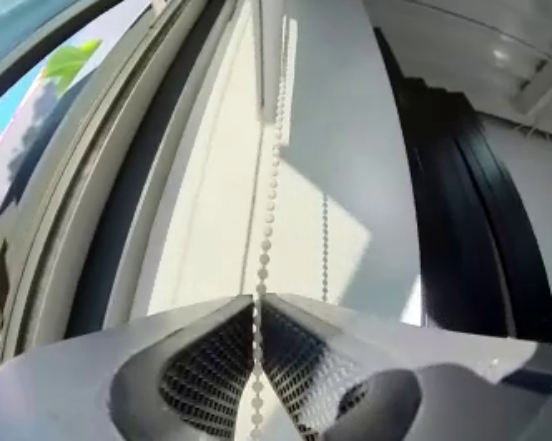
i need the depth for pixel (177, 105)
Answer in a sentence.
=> Seen from the camera, pixel (177, 105) lies at a depth of 224 millimeters.
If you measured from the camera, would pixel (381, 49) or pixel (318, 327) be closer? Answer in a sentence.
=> In the depth comparison of pixel (381, 49) and pixel (318, 327), the closer one is pixel (318, 327).
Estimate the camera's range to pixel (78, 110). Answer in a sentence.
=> In this image, the depth of pixel (78, 110) is roughly 216 millimeters.
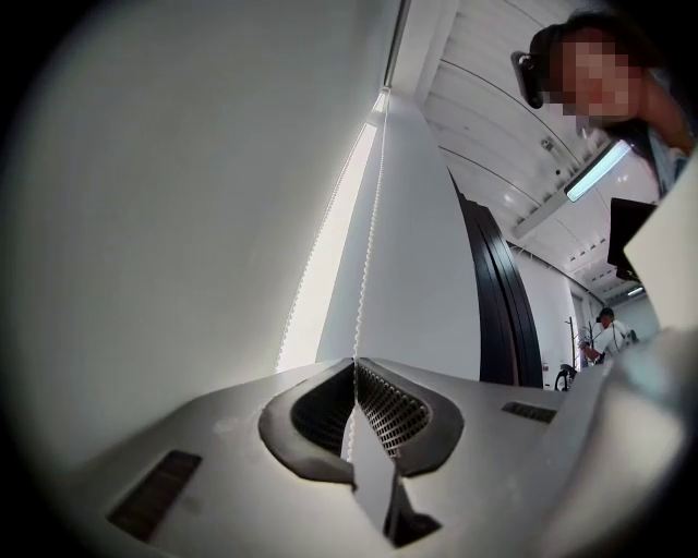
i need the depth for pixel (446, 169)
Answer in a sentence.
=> Seen from the camera, pixel (446, 169) lies at a depth of 290 millimeters.
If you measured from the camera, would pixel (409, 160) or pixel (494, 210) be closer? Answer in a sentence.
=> In the depth comparison of pixel (409, 160) and pixel (494, 210), the closer one is pixel (409, 160).
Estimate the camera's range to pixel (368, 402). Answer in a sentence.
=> In this image, the depth of pixel (368, 402) is roughly 89 millimeters.
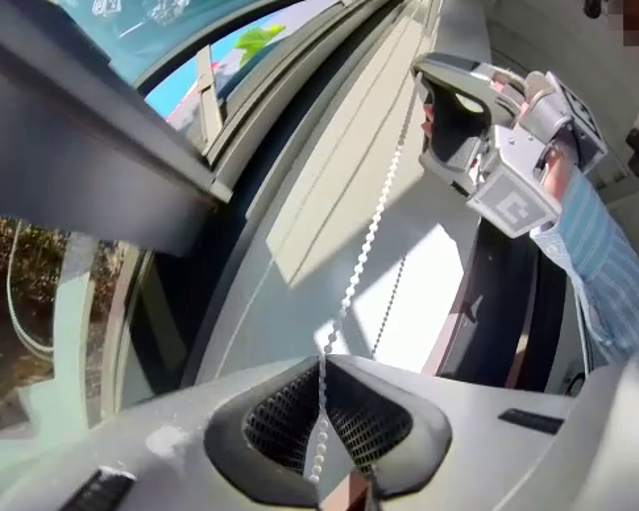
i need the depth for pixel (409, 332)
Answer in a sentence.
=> Seen from the camera, pixel (409, 332) lies at a depth of 203 millimeters.
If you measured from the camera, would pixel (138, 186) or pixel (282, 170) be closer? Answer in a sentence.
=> In the depth comparison of pixel (138, 186) and pixel (282, 170), the closer one is pixel (138, 186).
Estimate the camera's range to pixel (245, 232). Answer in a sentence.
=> In this image, the depth of pixel (245, 232) is roughly 212 millimeters.
